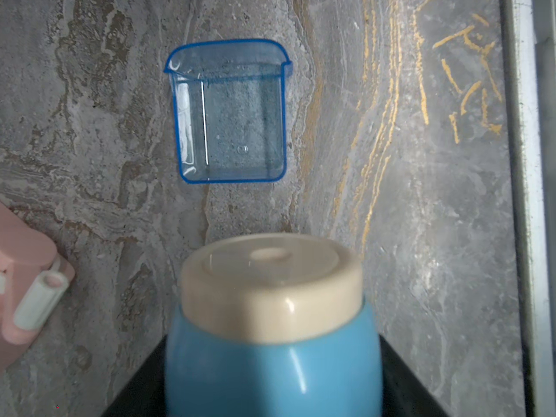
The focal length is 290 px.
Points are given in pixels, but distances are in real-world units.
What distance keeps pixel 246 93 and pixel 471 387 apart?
7.59 inches

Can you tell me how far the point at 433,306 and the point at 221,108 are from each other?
151mm

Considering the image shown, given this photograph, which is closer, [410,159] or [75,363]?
[410,159]

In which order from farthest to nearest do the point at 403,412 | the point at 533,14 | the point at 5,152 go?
the point at 5,152, the point at 533,14, the point at 403,412

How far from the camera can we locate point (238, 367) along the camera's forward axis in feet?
0.201

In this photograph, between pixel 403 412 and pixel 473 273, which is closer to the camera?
pixel 403 412

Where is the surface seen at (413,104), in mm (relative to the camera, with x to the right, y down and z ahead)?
(69, -50, 146)

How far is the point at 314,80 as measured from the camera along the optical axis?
148 mm

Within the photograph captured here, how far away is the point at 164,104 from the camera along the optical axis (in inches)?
6.16

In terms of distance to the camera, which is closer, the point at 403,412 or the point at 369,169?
the point at 403,412

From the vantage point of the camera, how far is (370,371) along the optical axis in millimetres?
70

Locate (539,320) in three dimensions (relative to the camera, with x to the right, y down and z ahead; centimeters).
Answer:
(13.6, 5.4, 15.8)

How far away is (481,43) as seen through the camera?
5.49 inches

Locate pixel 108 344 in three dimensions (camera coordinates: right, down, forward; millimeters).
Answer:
(-102, 75, 182)

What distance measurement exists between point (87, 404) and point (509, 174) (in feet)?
0.890

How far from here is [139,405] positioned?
73 mm

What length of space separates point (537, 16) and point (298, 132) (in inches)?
4.93

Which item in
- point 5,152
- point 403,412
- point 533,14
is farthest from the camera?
point 5,152

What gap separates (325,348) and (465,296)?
0.133 meters

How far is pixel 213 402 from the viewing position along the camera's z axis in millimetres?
63

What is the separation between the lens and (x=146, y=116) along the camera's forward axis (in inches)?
6.24

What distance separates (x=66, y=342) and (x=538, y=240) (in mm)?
270

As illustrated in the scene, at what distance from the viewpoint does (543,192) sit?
0.148m
